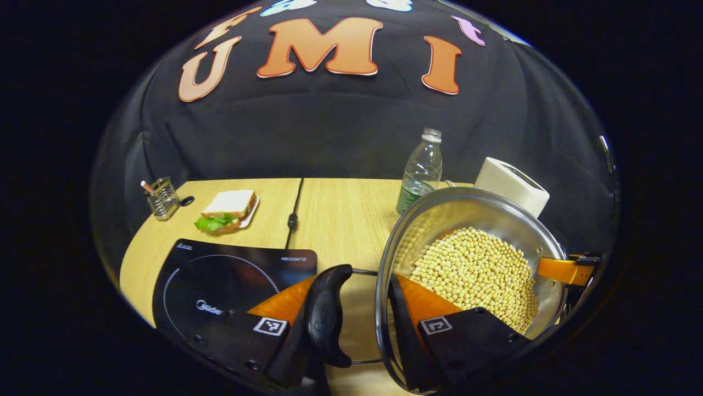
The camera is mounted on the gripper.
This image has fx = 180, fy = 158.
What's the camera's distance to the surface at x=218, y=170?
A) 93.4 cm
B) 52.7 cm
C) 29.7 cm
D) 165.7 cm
B) 52.7 cm
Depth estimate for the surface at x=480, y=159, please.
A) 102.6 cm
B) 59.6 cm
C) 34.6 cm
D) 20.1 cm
B) 59.6 cm
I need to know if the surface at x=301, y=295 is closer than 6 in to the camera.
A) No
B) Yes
B) Yes
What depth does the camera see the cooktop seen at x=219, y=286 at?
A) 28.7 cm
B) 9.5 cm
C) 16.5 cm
C) 16.5 cm
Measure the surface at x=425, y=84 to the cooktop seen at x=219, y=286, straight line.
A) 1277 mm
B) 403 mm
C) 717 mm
C) 717 mm
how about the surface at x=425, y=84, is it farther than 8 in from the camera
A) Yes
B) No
A) Yes
